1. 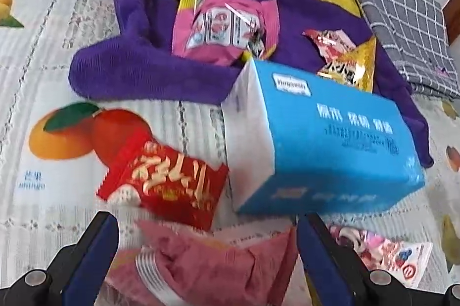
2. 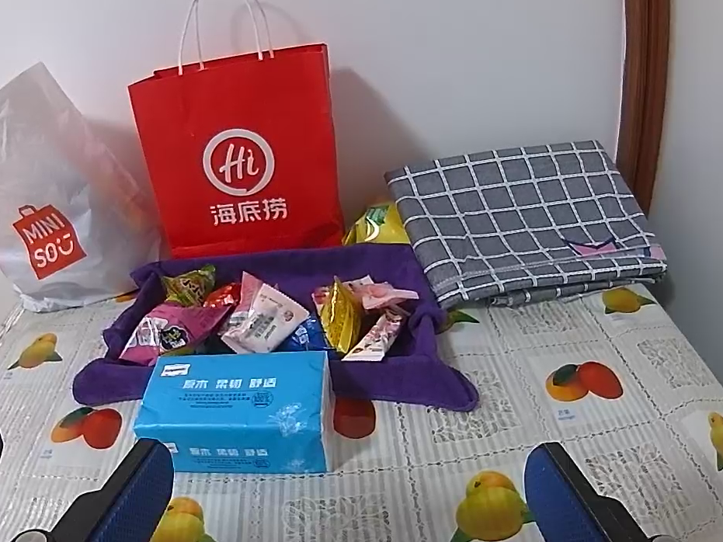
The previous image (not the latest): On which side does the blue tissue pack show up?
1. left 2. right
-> 2.
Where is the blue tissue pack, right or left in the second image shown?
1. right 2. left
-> 2.
